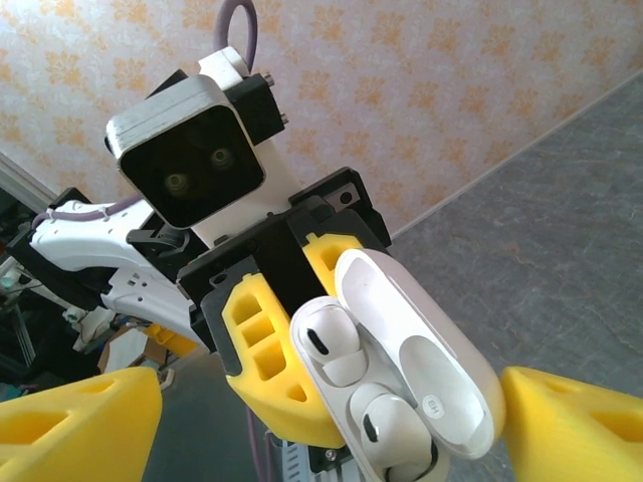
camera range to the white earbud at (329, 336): 10.5 centimeters
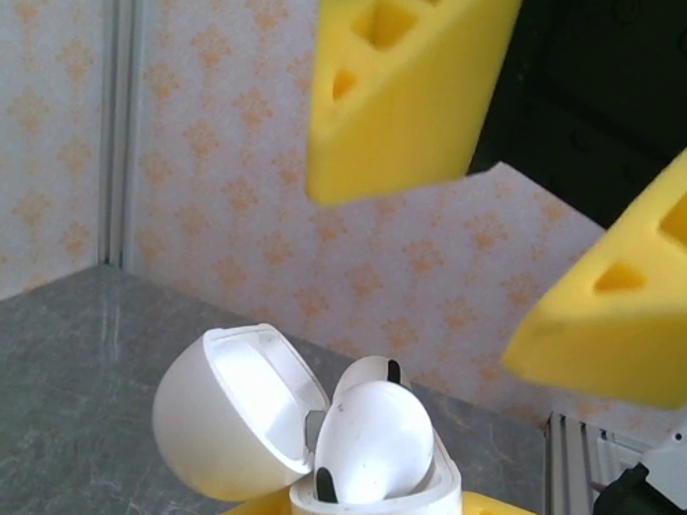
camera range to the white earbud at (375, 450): 6.3 centimeters
